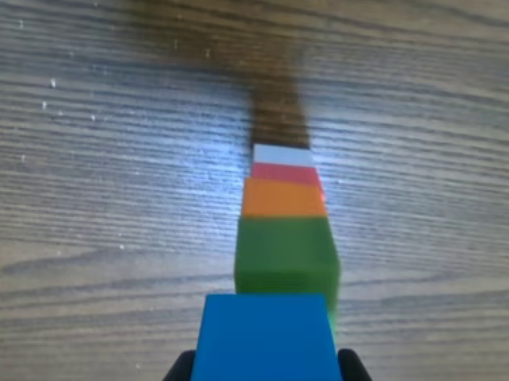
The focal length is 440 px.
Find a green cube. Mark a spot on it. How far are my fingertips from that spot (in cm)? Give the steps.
Where the fingertips would meet: pixel (261, 378), depth ~ 9.9 cm
Green cube: pixel (287, 264), depth ~ 11.1 cm
Ahead = object depth - fingertip depth = 11.1 - 9.9 = 1.2 cm
Right of the fingertips ~ 0.6 cm
Down from the fingertips ~ -2.5 cm
Straight-line distance = sqrt(ahead**2 + right**2 + down**2) = sqrt(1.2**2 + 0.6**2 + (-2.5)**2) = 2.8 cm
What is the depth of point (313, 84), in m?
0.18
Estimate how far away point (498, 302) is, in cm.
24.2
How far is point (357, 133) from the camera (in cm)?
19.3
